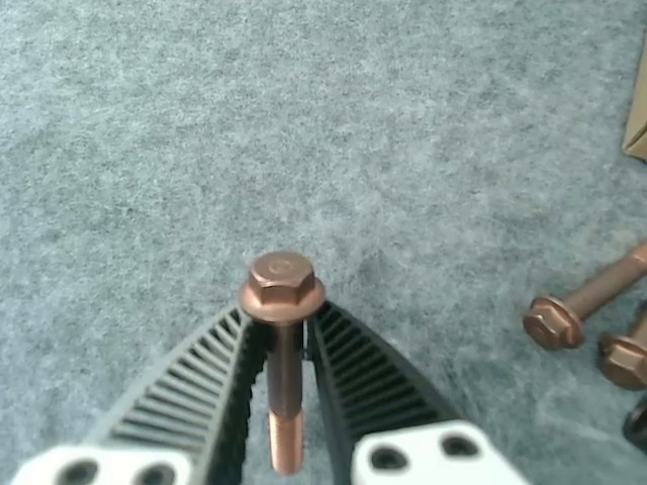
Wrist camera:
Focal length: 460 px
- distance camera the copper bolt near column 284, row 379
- Its depth is about 11.7 cm.
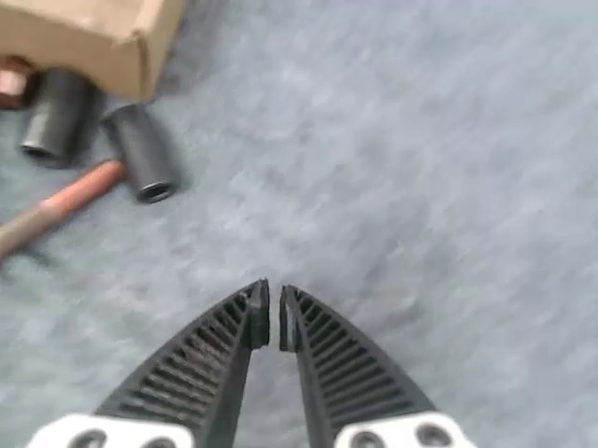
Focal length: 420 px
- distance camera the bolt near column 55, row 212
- Its depth is about 14.4 cm.
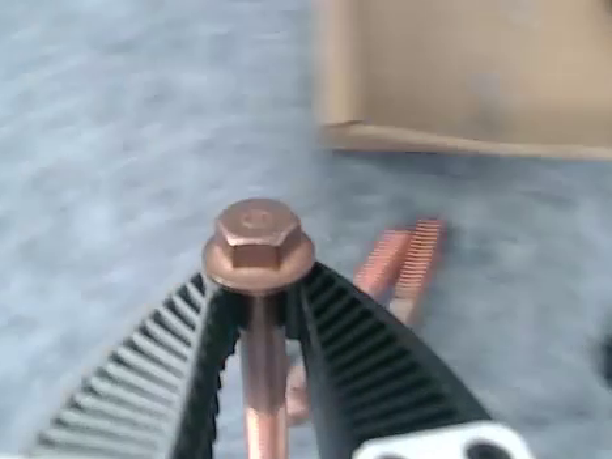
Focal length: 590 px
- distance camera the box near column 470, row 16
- Its depth is about 20.4 cm.
